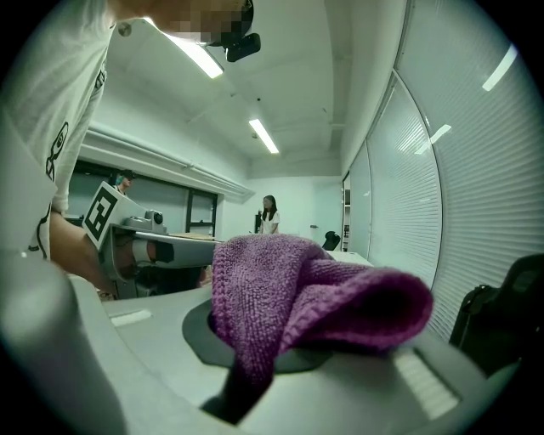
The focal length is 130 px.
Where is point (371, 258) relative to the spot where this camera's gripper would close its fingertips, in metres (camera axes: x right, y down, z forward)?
(1.279, 0.519, 1.205)

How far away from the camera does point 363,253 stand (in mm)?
1582

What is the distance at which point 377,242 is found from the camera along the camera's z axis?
3.902ft

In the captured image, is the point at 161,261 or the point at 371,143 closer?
the point at 161,261

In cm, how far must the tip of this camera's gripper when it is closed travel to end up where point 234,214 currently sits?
422.2

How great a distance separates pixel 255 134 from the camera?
8.528 feet

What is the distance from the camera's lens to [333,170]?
3.424m

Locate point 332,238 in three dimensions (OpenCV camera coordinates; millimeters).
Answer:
(1166, 465, 2200)

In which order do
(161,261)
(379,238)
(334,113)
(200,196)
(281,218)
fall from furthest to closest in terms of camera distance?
(281,218), (200,196), (334,113), (379,238), (161,261)

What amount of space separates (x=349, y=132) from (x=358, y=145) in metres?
0.628

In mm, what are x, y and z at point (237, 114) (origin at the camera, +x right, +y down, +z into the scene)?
(-681, -2119, 2310)

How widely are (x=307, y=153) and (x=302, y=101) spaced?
1.827 meters

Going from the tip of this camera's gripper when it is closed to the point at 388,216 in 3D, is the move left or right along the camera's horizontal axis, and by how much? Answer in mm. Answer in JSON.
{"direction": "right", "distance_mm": 1192}

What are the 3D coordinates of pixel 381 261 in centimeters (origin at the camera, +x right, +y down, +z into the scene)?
(117.7, 50.8, 105.3)

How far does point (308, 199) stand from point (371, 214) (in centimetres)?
225.4

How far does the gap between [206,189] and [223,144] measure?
1332 millimetres

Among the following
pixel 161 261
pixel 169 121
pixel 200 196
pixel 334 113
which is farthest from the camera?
pixel 200 196

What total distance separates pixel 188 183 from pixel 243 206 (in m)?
2.093

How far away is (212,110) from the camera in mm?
2144

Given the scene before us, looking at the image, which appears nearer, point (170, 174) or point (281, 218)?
point (170, 174)

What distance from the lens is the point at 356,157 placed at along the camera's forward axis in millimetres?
1976

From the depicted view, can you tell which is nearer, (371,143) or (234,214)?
(371,143)

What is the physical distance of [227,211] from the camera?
387.9 centimetres

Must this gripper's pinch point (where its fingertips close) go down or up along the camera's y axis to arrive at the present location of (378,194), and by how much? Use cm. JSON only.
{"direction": "up", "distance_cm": 26.6}

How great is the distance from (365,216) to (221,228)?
11.614 ft

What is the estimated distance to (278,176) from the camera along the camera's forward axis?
4.005 metres

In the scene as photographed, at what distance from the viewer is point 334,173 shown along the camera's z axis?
11.183 feet
